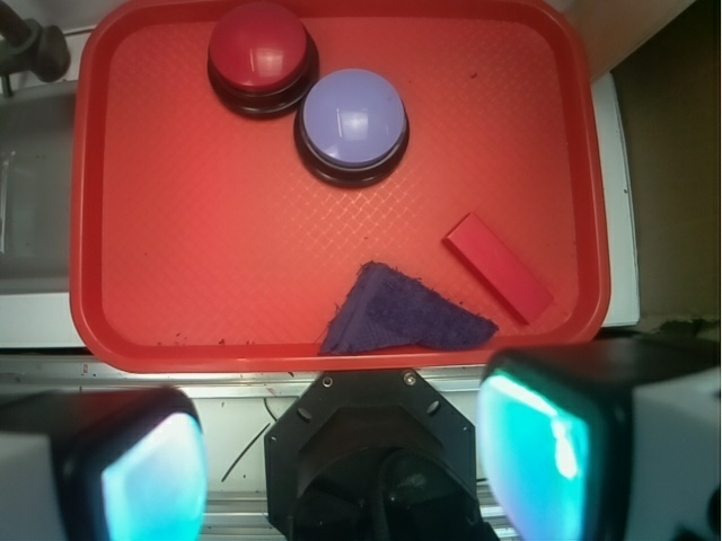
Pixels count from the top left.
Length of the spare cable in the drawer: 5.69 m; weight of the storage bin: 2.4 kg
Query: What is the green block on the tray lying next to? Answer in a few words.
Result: The block is red, not green.
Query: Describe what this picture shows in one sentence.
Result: A tray holding two round push buttons, a folded cloth and a rectangular block is seen from above, with parts of a gripper along the bottom edge.
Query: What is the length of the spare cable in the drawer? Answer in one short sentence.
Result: The spare cable is 5.69 m long.
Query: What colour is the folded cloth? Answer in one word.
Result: Purple
Query: Find the depth of the spot at (142, 365). Tell me briefly.
Result: Around 27.5 cm.
